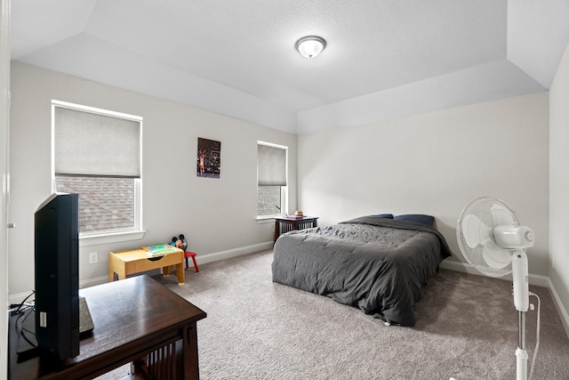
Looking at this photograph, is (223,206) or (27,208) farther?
(223,206)

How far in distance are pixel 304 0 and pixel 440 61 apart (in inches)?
75.8

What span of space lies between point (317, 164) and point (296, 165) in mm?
502

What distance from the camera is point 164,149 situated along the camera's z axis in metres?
3.54

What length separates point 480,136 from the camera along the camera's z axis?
11.8 ft

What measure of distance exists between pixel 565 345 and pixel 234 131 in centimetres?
421

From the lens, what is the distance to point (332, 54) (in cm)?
309

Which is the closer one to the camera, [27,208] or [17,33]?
[17,33]

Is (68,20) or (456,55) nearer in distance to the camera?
(68,20)

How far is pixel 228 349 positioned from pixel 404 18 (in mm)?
3069

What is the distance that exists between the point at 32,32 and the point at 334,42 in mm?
2639

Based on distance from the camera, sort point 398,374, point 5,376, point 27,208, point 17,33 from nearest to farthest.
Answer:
1. point 5,376
2. point 398,374
3. point 17,33
4. point 27,208

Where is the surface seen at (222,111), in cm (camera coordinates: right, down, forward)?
(-93, -118, 416)

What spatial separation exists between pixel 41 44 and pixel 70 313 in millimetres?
2820

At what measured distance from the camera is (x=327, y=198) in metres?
5.13

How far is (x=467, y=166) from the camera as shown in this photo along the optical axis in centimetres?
369

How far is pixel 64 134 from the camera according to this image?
2.82m

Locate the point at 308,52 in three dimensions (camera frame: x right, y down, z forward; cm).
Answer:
(25, -144, 287)

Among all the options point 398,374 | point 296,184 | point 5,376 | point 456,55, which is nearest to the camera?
point 5,376

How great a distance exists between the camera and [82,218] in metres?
2.99

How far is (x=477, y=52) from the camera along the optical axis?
2965mm

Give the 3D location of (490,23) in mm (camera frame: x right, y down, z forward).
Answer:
(1858, -1501, 2480)

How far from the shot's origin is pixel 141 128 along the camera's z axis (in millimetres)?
3338
